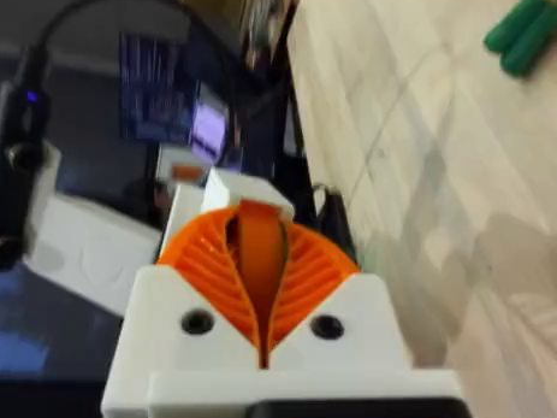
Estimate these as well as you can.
Prompt: Need depth of pixel column 212, row 125 from the camera.
(a) 2768 millimeters (b) 1318 millimeters (c) 1910 millimeters
Response: b

Prompt: Depth estimate for pixel column 362, row 34, please.
(a) 63 millimeters (b) 238 millimeters (c) 461 millimeters (d) 122 millimeters
Response: c

Prompt: camera to pixel column 461, row 370 distance pls
(a) 96 millimeters (b) 285 millimeters (c) 490 millimeters (d) 166 millimeters
Response: b

Prompt: What is the depth value of pixel column 183, row 148?
(a) 1440 millimeters (b) 3046 millimeters
Response: a

Prompt: is pixel column 89, row 224 nearer to camera compared to pixel column 82, row 95
(a) Yes (b) No
Response: a

Prompt: Distance between pixel column 362, row 34 and pixel column 183, row 148 please
(a) 1058 millimeters (b) 2148 millimeters
Response: a

